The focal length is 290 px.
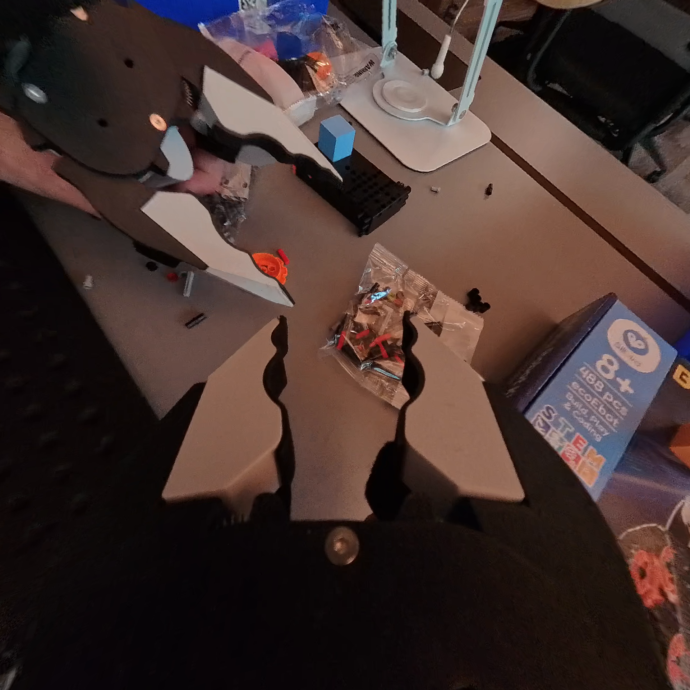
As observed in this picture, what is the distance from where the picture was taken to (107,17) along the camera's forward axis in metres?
0.125

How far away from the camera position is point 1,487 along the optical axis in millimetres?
155

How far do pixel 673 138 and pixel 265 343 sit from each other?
11.415 ft

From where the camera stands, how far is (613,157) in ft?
1.438

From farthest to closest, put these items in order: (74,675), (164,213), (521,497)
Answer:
(164,213), (521,497), (74,675)

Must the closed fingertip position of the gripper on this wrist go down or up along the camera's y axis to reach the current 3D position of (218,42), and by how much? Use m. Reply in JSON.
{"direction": "up", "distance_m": 0.317}

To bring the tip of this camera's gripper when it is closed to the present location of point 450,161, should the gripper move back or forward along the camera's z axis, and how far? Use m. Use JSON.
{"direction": "forward", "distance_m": 0.212}

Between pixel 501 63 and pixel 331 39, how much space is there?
190.4cm

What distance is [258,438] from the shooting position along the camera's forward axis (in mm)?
72

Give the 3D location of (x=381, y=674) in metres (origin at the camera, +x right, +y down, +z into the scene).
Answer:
(0.005, 0.042, 0.037)

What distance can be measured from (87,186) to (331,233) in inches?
7.52

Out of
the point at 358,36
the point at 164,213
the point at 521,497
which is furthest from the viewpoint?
the point at 358,36

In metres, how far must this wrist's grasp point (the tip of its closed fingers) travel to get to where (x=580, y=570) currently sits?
0.122

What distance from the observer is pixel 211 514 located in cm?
5.7

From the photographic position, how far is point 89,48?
0.124m

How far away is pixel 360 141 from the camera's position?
1.145 feet

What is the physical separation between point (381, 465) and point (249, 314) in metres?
0.159

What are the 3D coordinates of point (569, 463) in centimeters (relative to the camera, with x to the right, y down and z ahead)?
(13.9, 7.3, 17.9)

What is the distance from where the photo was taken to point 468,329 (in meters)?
0.269

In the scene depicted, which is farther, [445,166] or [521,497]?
[445,166]

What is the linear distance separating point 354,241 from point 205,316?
0.156 m

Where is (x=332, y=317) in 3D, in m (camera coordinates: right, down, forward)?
(-0.011, -0.024, 0.254)

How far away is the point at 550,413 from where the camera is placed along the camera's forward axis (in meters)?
0.190

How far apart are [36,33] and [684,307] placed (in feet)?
1.883

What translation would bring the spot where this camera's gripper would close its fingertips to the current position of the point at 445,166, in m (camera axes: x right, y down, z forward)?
(0.124, -0.208, 0.208)

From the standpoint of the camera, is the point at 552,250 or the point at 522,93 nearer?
the point at 552,250

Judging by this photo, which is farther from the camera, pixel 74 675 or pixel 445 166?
pixel 445 166
